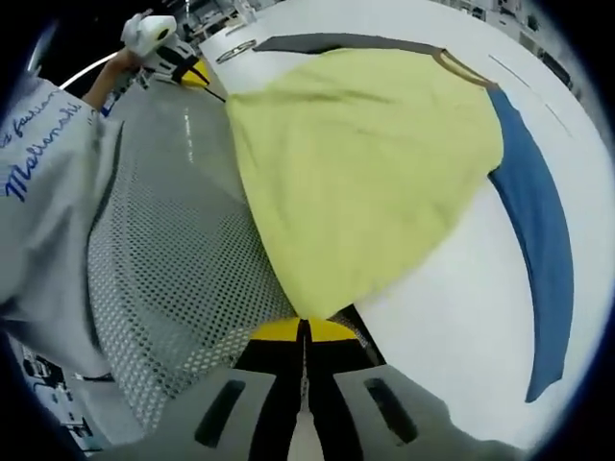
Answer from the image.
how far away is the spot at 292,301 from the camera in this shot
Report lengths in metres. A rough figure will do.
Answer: I'd estimate 0.17 m.
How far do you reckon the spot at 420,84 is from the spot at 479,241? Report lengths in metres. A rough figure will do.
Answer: I'd say 0.22 m.
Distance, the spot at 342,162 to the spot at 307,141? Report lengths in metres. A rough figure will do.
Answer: Looks like 0.05 m.
